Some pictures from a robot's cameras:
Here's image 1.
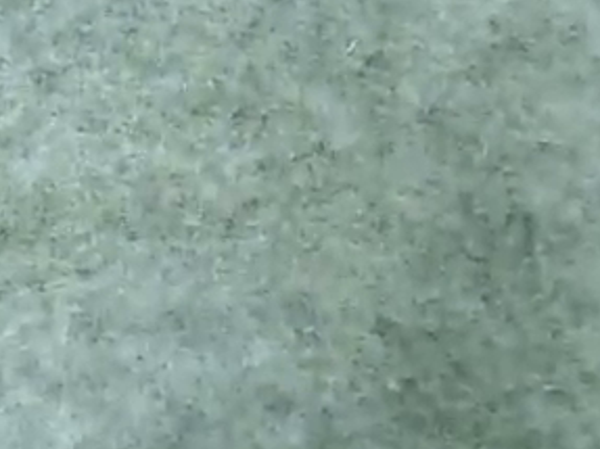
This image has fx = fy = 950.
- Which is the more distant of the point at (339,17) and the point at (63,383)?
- The point at (339,17)
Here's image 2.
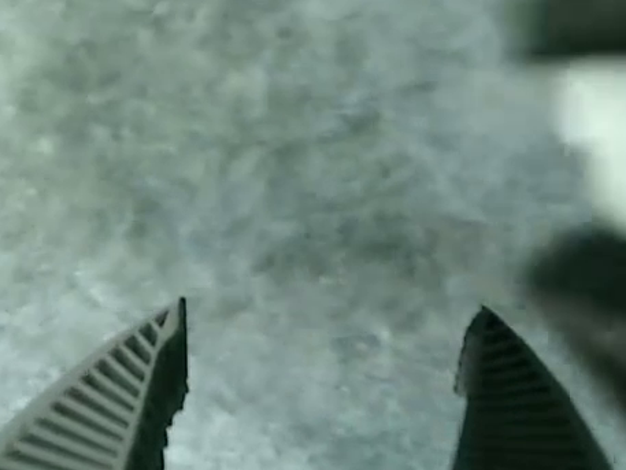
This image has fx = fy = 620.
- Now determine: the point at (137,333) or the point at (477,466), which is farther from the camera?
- The point at (137,333)
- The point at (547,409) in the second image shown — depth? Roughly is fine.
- ~98 millimeters
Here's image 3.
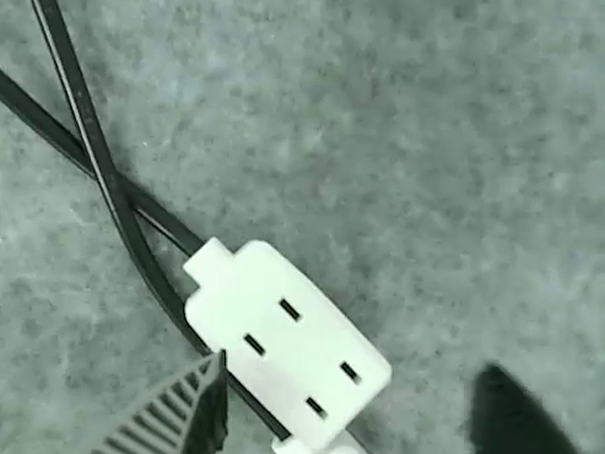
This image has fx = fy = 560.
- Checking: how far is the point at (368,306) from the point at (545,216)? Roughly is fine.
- ~48 millimeters
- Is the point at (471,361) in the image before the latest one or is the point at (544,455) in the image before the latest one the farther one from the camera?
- The point at (471,361) in the image before the latest one
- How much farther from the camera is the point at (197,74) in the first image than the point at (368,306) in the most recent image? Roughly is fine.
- 22 millimeters
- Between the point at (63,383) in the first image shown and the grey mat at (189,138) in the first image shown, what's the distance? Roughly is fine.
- ~46 millimeters
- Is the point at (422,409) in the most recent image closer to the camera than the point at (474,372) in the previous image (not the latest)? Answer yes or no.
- No
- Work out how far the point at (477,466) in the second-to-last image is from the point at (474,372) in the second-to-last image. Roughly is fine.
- ~24 millimeters
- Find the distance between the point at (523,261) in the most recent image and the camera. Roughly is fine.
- ~145 millimeters
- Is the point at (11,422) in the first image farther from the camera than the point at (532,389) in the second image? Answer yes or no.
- Yes
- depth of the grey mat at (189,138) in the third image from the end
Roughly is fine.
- ~159 millimeters
